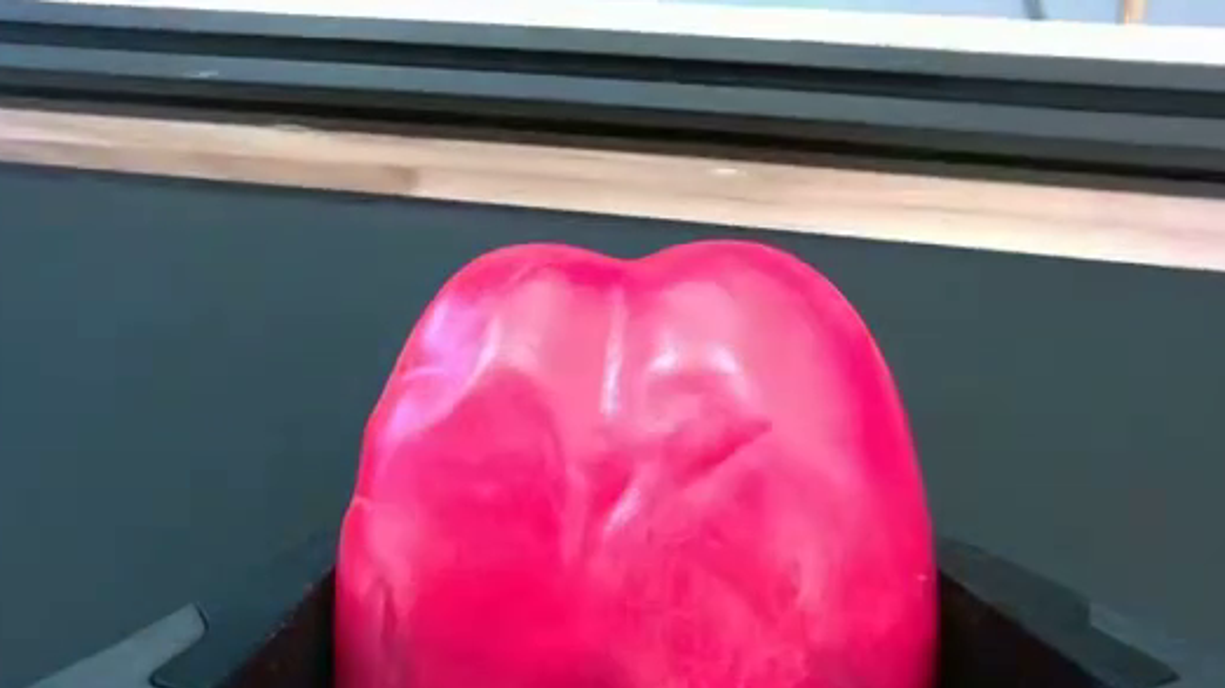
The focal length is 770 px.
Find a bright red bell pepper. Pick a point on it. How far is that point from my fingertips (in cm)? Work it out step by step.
Where the fingertips would meet: pixel (637, 554), depth ≈ 10.9 cm
Bright red bell pepper: pixel (634, 541), depth ≈ 7.3 cm
Forward = object depth − fingertip depth = 7.3 − 10.9 = -3.6 cm
Right of the fingertips ≈ -0.4 cm
Down from the fingertips ≈ -0.7 cm
Distance = √(forward² + right² + down²) = √((-3.6)² + (-0.4)² + (-0.7)²) = 3.7 cm
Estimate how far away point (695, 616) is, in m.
0.072
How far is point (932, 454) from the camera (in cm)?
17.1
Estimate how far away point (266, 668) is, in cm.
6.9
